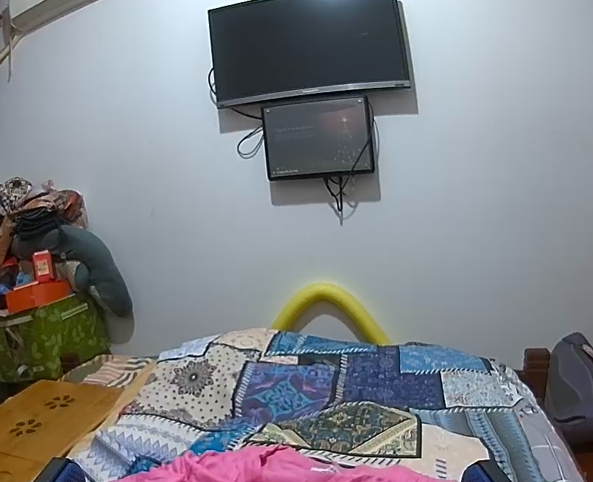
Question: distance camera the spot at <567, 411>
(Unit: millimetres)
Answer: 1241 millimetres.

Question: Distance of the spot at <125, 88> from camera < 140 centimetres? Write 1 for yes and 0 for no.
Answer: 0

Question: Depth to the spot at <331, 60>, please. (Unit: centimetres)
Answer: 157.0 centimetres.

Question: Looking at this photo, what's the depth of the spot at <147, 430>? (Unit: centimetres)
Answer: 73.1 centimetres.

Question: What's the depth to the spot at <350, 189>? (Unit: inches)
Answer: 66.0 inches.

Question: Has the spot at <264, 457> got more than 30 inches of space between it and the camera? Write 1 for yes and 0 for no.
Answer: 0

